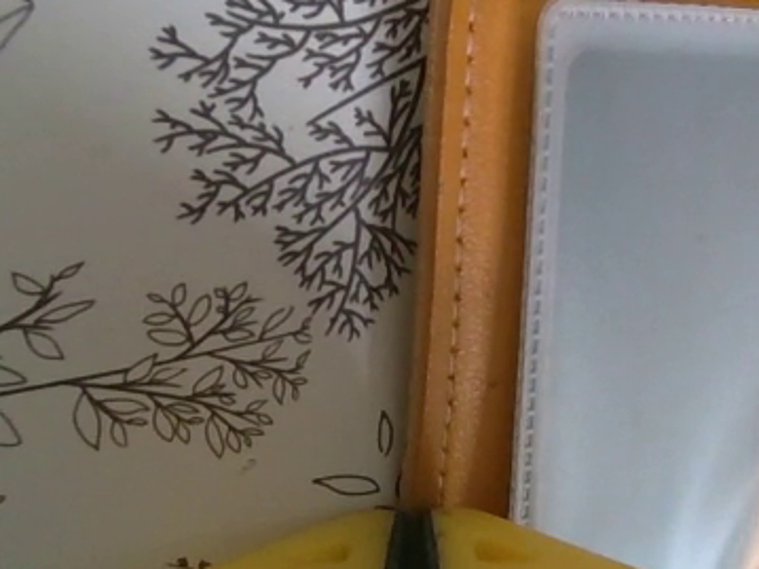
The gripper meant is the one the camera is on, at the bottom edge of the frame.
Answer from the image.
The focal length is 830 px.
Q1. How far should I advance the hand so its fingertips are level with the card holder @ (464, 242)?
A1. 9 mm.

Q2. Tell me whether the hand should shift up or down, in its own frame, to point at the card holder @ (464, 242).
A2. Up.

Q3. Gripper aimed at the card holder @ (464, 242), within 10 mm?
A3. No.

